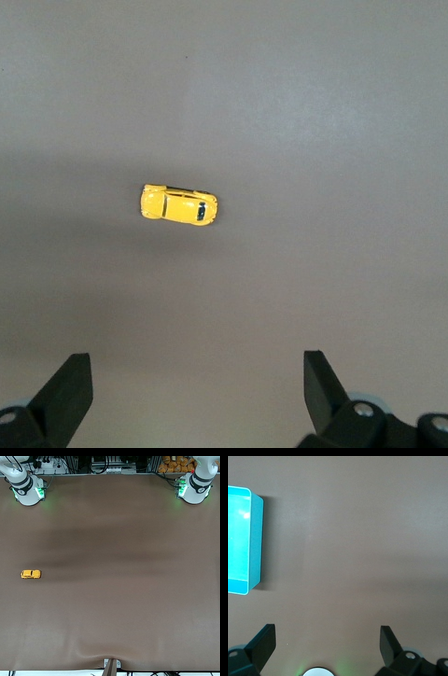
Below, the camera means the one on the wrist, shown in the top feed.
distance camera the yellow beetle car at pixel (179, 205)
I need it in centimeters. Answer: 47.8
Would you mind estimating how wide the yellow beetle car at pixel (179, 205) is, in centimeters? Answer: 4.4
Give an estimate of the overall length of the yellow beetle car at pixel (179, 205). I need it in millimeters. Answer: 106
